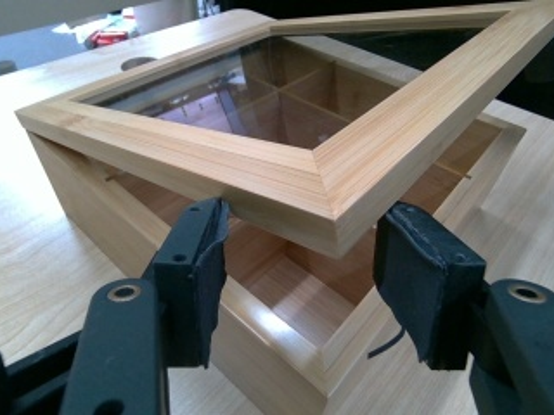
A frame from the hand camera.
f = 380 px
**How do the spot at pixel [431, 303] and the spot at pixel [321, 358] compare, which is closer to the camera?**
spot at pixel [431, 303]

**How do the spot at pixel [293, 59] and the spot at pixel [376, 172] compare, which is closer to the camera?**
spot at pixel [376, 172]

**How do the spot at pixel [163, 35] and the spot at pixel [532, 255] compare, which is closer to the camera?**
spot at pixel [532, 255]

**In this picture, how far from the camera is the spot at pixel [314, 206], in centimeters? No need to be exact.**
8

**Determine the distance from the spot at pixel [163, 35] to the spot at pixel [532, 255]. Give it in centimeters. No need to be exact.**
52

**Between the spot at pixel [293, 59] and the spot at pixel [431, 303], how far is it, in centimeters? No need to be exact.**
29

